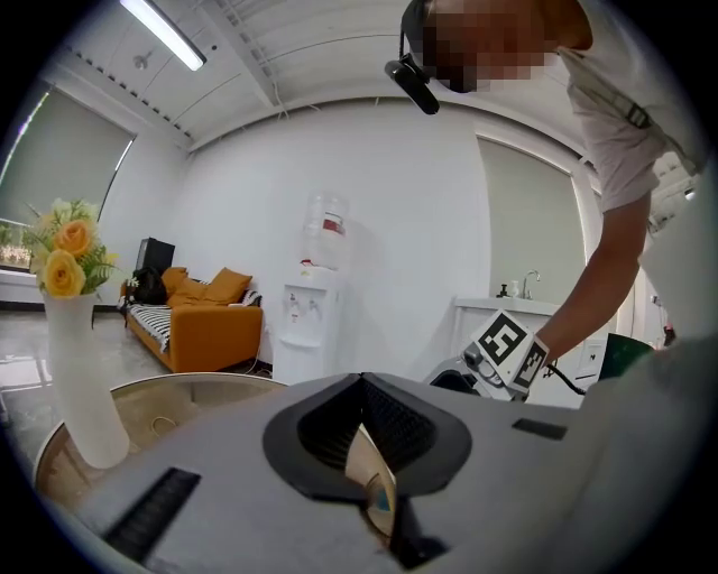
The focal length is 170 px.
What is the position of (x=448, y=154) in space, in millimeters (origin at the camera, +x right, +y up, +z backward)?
(744, 1121, -1124)

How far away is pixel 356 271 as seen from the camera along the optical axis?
116.8 centimetres

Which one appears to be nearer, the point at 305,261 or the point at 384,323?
the point at 305,261

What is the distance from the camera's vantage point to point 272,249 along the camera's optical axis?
4.259 ft

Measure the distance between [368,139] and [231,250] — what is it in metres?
1.650

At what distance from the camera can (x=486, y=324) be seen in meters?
0.200

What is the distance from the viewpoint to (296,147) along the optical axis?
137.9 centimetres

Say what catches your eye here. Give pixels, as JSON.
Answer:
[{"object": "white water dispenser", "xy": [314, 308]}, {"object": "orange sofa", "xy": [201, 326]}, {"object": "strip light", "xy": [165, 31]}]

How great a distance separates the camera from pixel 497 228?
1.137 m

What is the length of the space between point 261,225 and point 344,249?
34.07 inches

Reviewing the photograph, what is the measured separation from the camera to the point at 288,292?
2.892 ft

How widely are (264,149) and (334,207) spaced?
5.026 feet

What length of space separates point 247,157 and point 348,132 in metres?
1.256

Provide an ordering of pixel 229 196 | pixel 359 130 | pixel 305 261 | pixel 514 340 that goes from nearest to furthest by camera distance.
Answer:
pixel 514 340, pixel 305 261, pixel 359 130, pixel 229 196

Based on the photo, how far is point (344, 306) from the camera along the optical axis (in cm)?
116.1

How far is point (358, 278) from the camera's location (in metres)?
1.162

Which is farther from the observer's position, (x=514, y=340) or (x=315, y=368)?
(x=315, y=368)

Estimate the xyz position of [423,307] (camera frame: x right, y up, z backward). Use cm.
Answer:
(41.8, -14.5, -107.6)
